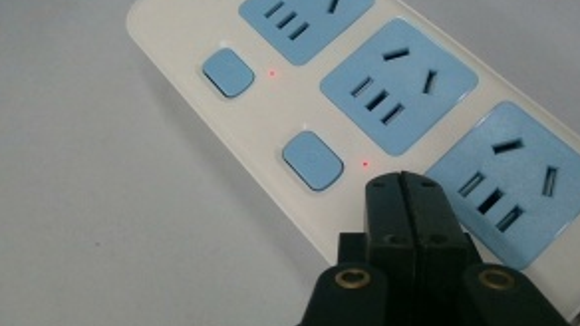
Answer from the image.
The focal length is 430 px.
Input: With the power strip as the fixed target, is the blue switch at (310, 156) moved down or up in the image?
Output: Up.
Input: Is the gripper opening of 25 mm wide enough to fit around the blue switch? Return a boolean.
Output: True
